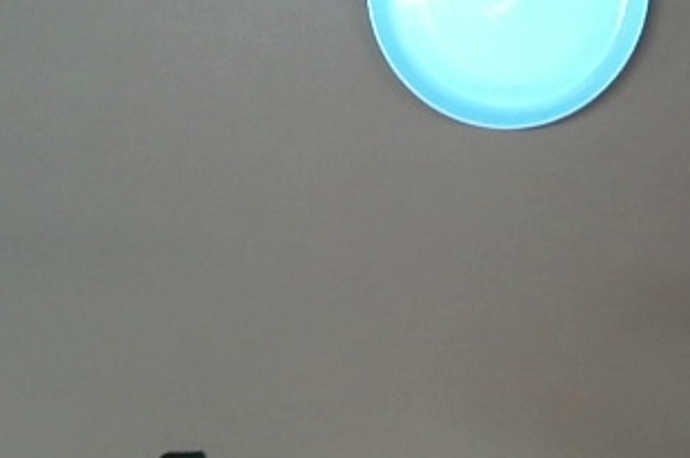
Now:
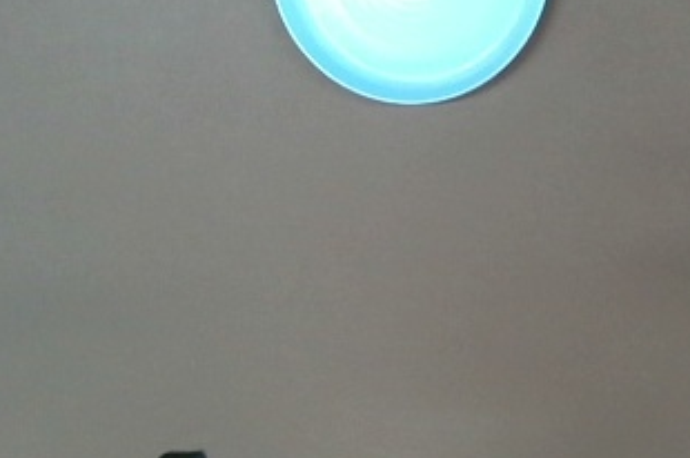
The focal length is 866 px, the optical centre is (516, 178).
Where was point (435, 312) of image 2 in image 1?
[486, 335]
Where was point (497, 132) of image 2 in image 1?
[571, 164]
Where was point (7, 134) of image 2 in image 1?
[88, 109]
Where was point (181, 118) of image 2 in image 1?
[259, 113]
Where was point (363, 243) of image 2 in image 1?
[424, 258]
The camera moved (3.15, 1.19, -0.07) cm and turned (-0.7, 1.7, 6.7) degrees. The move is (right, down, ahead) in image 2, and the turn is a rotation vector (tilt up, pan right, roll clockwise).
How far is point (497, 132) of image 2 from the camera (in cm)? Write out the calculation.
Same point in image 1: (571, 164)
Lens distortion: small
With the camera's turn undone = (571, 164) rotated by (0.7, -1.7, -6.7) degrees = (543, 149)
Disparity in x = 543 - 497 = 46 px
Pixels from centre = 543 - 516 = 27 px
Depth = (focal length · move right - pixels from centre · move ahead) / disparity = (866 · 3.15 - 27 · (-0.07)) / 46 = (2727.9 - (-1.89)) / 46 = 2729.79 / 46 = 59.3 cm
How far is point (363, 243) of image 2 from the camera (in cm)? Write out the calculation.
Same point in image 1: (424, 258)
Lens distortion: small
With the camera's turn undone = (424, 258) rotated by (0.7, -1.7, -6.7) degrees = (407, 259)
Disparity in x = 407 - 363 = 44 px
Pixels from centre = 407 - 516 = -109 px
Depth = (focal length · move right - pixels from centre · move ahead) / disparity = (866 · 3.15 - (-109) · (-0.07)) / 44 = (2727.9 - 7.63) / 44 = 2720.27 / 44 = 61.8 cm
